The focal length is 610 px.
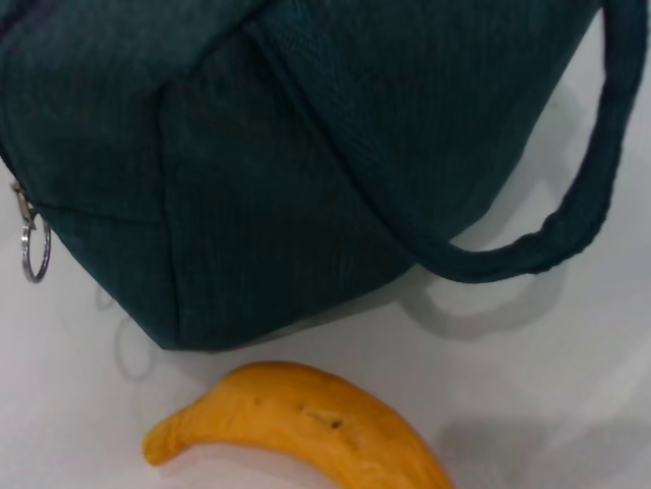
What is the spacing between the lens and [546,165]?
27.3cm

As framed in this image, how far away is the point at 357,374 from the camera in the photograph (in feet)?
0.800

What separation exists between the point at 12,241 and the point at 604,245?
26.7 centimetres

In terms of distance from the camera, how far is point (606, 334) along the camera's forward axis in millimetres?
234

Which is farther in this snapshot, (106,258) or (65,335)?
(65,335)

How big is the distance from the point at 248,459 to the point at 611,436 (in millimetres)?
134

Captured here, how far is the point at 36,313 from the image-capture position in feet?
0.917

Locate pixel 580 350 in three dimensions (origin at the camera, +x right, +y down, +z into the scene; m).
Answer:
(0.093, 0.039, 0.234)

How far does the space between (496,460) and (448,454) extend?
17mm

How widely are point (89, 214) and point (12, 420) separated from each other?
0.447 feet

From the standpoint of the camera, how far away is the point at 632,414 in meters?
0.222

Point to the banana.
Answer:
(305,429)

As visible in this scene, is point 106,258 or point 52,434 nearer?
point 106,258

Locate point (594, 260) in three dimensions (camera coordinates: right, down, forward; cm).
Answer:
(10.4, 0.6, 24.7)

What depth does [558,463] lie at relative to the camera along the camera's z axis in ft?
0.721

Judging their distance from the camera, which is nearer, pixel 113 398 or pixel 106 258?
pixel 106 258

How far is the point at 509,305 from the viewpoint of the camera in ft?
0.803

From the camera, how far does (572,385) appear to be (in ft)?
0.753
